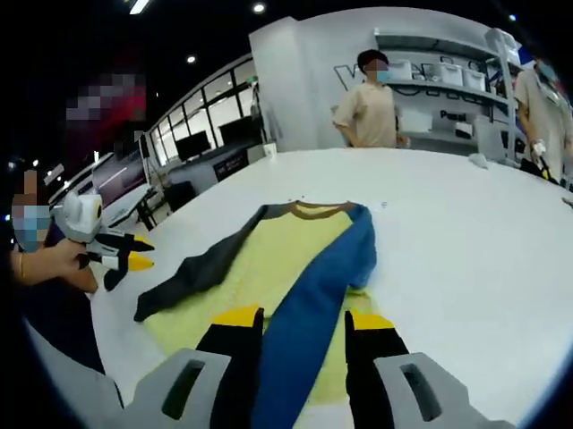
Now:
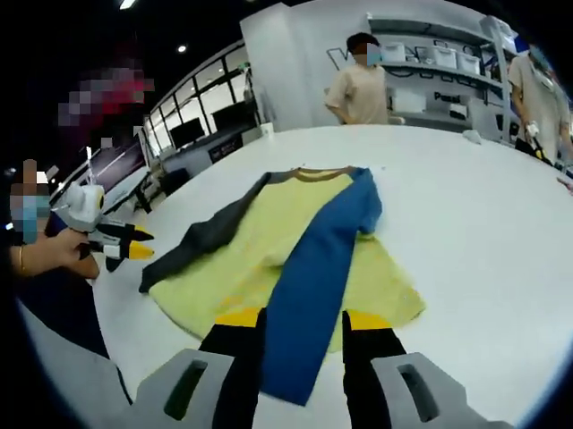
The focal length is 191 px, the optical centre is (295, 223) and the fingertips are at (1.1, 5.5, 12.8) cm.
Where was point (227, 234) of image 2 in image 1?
[220, 273]
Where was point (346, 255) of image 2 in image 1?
[334, 310]
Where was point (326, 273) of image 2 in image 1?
[311, 330]
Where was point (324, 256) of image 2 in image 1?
[311, 313]
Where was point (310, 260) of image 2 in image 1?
[296, 316]
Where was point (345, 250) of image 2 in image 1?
[333, 307]
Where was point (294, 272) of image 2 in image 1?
[280, 326]
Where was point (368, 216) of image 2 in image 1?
[361, 271]
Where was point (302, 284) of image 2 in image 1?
[287, 340]
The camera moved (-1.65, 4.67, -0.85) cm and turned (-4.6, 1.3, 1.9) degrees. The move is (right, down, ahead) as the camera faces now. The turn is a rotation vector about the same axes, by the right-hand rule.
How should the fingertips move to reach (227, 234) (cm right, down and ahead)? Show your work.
Match in image 1: (220, 273)
Lens distortion: too large to triangulate
Estimated depth: about 29.9 cm
Right of the camera: about -11.1 cm
Down from the camera: about 1.8 cm
Offset = (right, down, depth) - fingertips = (-11.1, 1.8, 29.9) - (1.1, 5.5, 12.8) = (-12.2, -3.7, 17.1) cm
Between the fingers? no
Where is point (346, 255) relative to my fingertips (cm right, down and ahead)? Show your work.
Match in image 1: (334, 310)
Lens distortion: too large to triangulate
Estimated depth: about 21.5 cm
Right of the camera: about 6.0 cm
Down from the camera: about 3.7 cm
Offset = (right, down, depth) - fingertips = (6.0, 3.7, 21.5) - (1.1, 5.5, 12.8) = (4.9, -1.8, 8.7) cm
Between the fingers? no
